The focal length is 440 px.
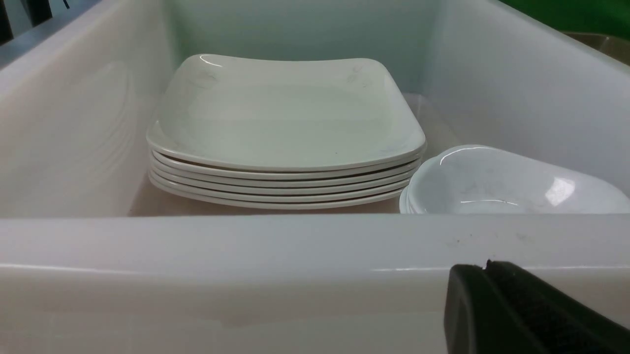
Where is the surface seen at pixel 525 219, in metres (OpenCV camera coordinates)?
(0.072, 0.013, 0.153)

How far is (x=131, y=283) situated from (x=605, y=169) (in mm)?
304

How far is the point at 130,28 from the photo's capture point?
40.5 cm

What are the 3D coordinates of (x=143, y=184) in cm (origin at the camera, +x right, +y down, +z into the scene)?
(-15.2, 0.2, 39.1)

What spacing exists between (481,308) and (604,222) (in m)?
0.090

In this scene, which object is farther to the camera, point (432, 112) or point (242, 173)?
point (432, 112)

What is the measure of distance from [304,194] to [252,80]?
205 millimetres

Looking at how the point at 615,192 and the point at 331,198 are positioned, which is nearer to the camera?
the point at 615,192

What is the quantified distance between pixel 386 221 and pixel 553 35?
0.306m

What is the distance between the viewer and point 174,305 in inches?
5.30

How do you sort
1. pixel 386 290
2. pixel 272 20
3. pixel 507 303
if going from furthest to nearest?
pixel 272 20 → pixel 386 290 → pixel 507 303

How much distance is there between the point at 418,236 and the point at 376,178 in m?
0.213

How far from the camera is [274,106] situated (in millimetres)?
462

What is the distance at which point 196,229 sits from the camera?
142 millimetres

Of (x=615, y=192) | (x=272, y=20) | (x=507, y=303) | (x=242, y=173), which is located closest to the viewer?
(x=507, y=303)

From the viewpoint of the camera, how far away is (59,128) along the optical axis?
0.272 meters

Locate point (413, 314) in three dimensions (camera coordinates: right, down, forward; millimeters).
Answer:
(30, 41, 137)

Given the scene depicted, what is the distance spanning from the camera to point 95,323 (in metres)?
0.140

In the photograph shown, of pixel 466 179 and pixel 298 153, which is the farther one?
pixel 298 153

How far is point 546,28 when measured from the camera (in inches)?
15.31

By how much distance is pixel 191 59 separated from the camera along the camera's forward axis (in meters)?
0.499

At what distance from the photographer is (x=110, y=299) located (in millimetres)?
134

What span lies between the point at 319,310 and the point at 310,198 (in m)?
0.213
